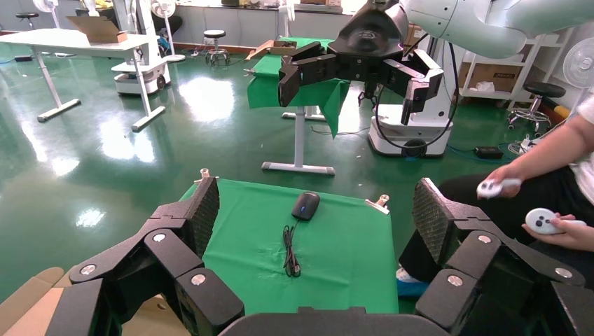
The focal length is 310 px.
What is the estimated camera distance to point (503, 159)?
8.286ft

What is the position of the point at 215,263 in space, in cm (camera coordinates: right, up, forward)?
(-19.5, -21.7, 71.9)

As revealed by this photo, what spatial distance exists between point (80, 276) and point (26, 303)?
732 mm

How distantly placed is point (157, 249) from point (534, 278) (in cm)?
12.0

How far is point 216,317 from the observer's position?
2.93 inches

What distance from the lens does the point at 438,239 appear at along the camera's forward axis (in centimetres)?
12.8

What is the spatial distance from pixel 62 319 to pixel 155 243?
3.2cm

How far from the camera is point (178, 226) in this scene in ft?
0.375

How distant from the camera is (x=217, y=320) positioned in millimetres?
73

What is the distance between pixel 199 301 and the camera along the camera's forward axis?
0.079 meters

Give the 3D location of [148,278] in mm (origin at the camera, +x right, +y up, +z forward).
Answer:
(-50, -36, 101)

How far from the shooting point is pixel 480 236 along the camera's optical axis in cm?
10.5

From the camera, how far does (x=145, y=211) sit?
6.293 feet

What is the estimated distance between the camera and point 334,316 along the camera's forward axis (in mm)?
72

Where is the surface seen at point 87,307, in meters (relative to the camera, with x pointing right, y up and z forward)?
(-0.054, -0.035, 0.078)

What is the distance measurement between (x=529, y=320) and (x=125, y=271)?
13.0 cm
